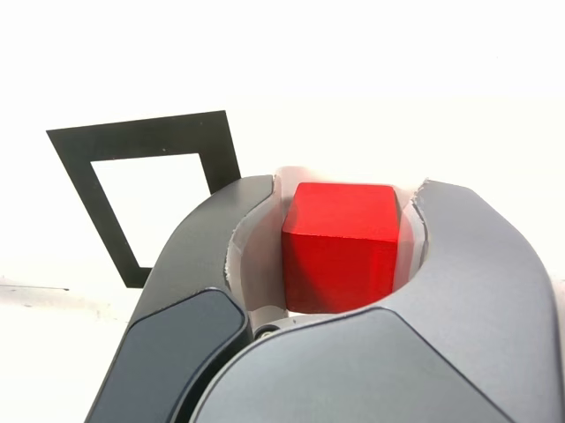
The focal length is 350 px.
Tell me the distance from the viewpoint to the surface at x=212, y=355. (Unit: cm) -> 6.2 centimeters
Measured from the camera, is the surface at x=184, y=255 farther than the red cube at x=340, y=245? Reply YES or NO. -> NO
Say the depth of the surface at x=376, y=63. (Unit: cm) -> 12.2 centimeters
